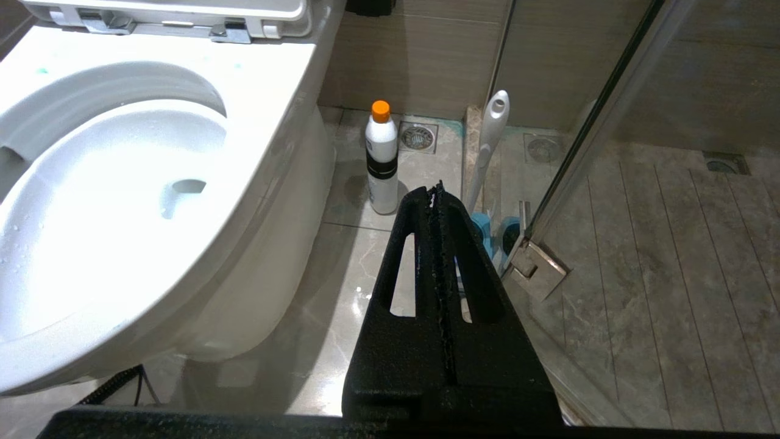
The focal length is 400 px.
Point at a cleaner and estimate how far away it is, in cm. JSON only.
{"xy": [382, 157], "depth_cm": 74.2}
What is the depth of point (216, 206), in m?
0.417
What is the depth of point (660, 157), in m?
0.315
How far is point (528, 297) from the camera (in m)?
0.542
